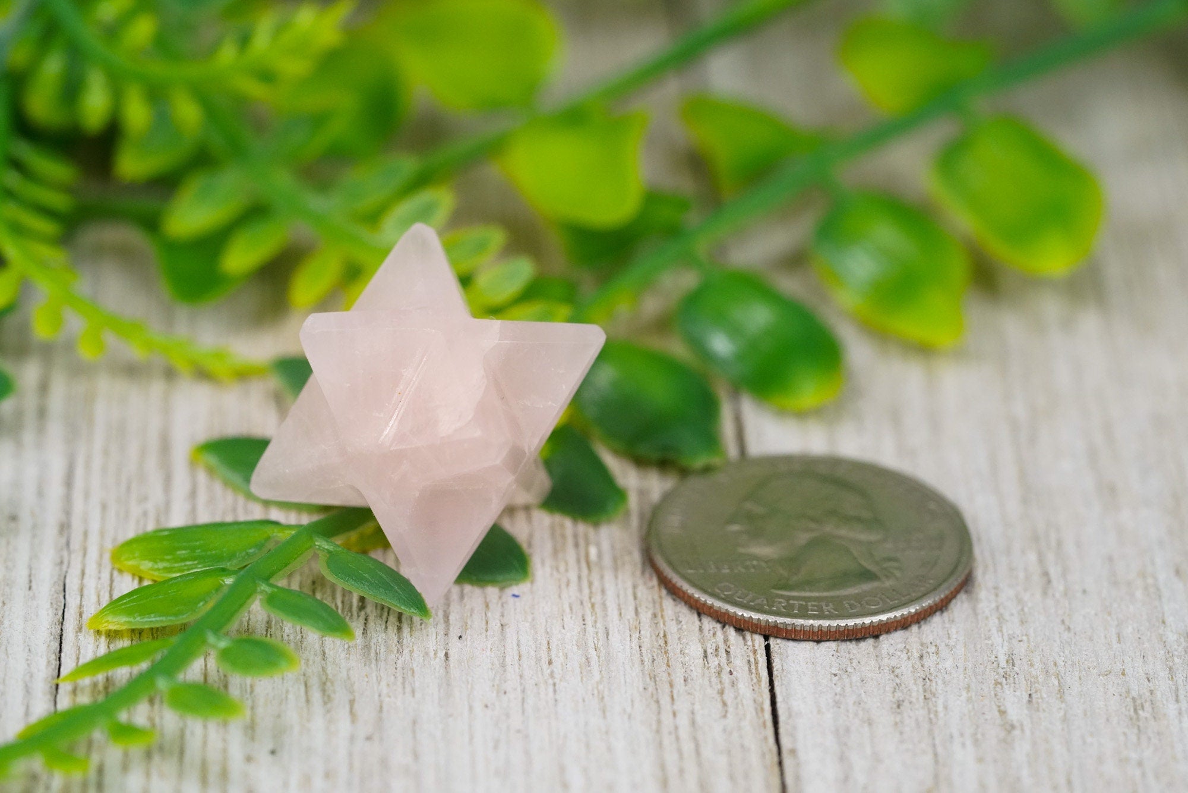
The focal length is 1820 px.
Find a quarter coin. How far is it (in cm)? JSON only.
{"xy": [810, 546], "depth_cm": 14.2}
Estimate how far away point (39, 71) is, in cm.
16.0
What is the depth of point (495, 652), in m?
0.14
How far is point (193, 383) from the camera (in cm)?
16.2
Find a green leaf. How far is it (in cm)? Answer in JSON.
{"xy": [1019, 196], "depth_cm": 16.5}
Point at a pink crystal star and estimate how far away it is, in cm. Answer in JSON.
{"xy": [423, 412], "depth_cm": 12.9}
